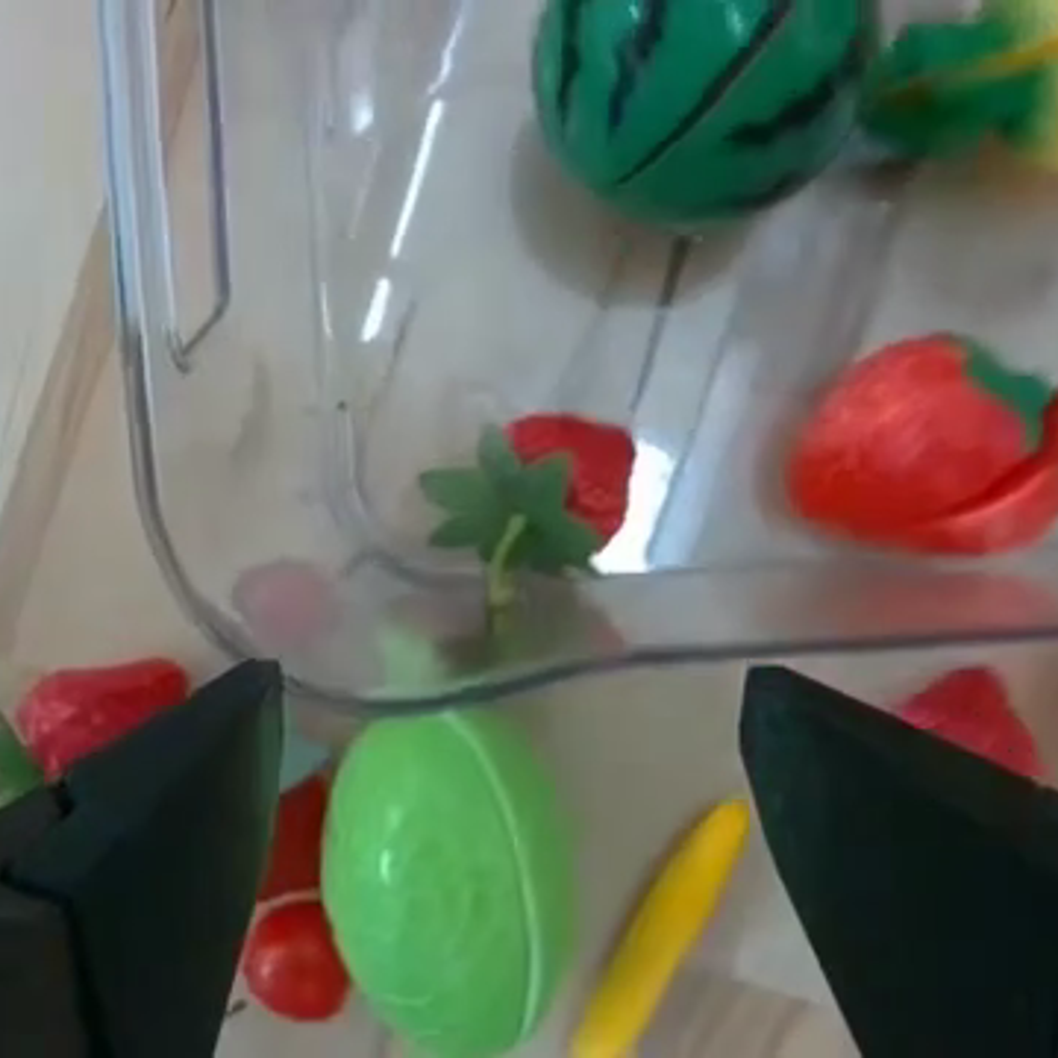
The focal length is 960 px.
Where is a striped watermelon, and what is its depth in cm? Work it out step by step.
Position in the image: (697, 86)
Endpoints: (539, 113), (853, 113)
Apparent size = 853 - 539 = 314 px
True size ~ 5.5 cm
Distance = focal length * true size / apparent size = 960 * 5.5 / 314 = 16.8 cm
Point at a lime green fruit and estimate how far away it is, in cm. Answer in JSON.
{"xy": [445, 880], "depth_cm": 17.5}
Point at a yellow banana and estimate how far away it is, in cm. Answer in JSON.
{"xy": [659, 927], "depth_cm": 20.8}
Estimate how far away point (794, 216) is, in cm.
21.7
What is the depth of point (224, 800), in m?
0.084
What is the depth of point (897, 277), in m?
0.217
